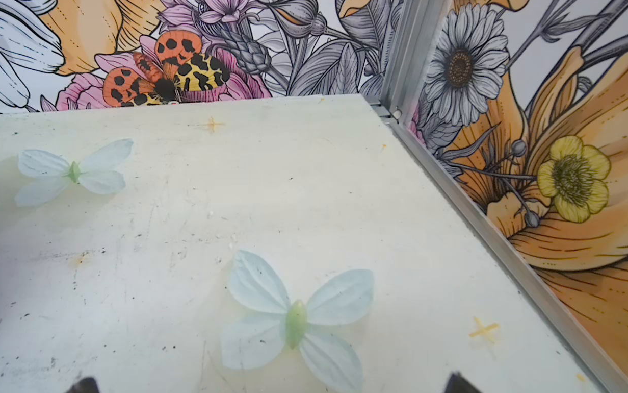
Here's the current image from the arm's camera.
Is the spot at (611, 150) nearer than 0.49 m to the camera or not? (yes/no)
Yes
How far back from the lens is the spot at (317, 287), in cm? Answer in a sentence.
In this image, the depth of the spot at (317, 287) is roughly 24.1 cm.
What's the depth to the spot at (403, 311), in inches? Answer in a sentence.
From the viewpoint of this photo, the spot at (403, 311) is 9.4 in away.
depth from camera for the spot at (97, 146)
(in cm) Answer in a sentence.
The camera sees the spot at (97, 146) at a depth of 31.6 cm.
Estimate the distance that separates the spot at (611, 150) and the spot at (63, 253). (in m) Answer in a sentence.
The spot at (63, 253) lies at a distance from the spot at (611, 150) of about 0.403 m.
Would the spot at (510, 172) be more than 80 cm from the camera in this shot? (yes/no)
No
